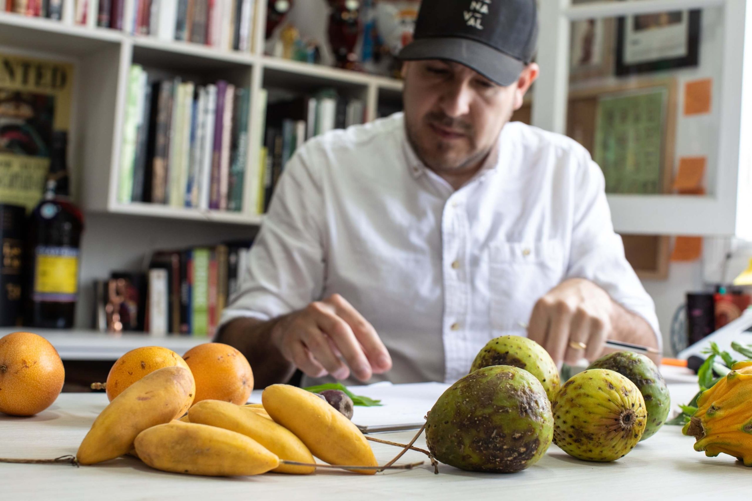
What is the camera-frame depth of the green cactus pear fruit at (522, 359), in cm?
67.6
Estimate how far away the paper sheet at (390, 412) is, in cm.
86.7
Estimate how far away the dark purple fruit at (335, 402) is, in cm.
69.7
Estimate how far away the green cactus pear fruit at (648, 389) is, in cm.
67.1
